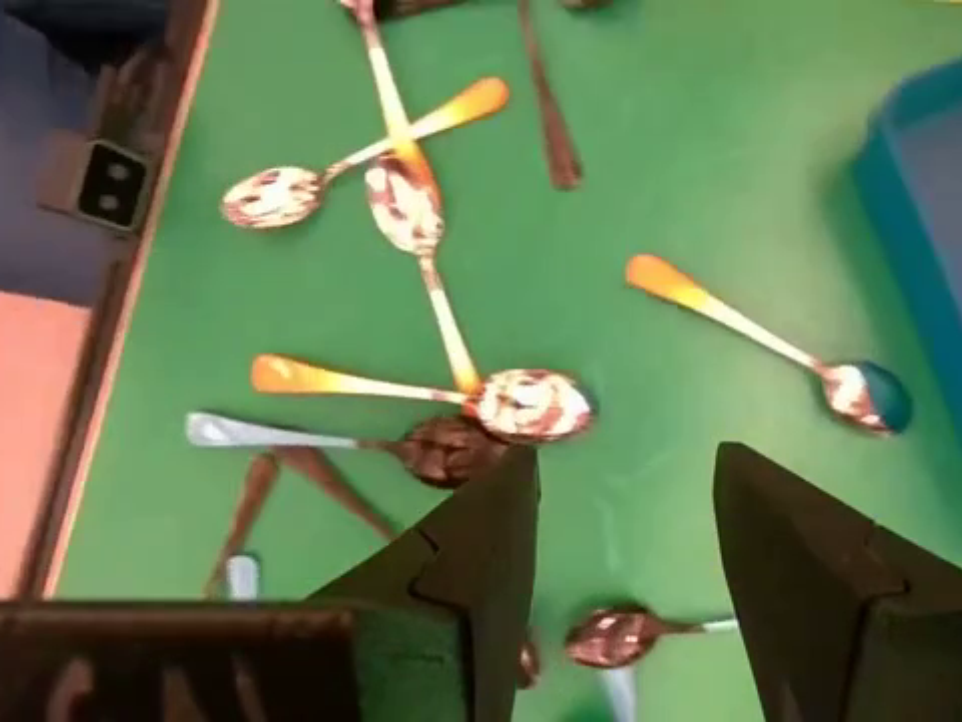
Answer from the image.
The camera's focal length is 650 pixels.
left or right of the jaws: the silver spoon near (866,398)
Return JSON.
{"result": "right"}

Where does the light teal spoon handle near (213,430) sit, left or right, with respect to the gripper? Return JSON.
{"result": "left"}

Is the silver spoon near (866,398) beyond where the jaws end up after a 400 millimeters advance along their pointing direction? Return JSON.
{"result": false}

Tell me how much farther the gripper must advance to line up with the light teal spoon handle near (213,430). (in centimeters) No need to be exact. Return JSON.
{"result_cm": 25}

